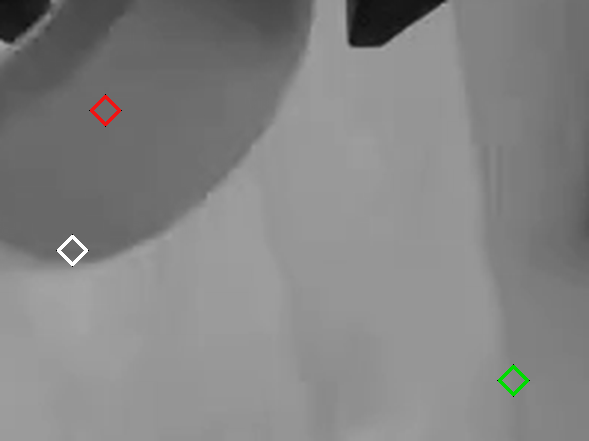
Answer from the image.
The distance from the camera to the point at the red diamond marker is 103 mm.
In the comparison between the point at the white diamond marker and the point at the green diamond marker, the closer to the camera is the point at the white diamond marker.
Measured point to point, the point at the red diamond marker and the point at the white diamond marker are 24 mm apart.
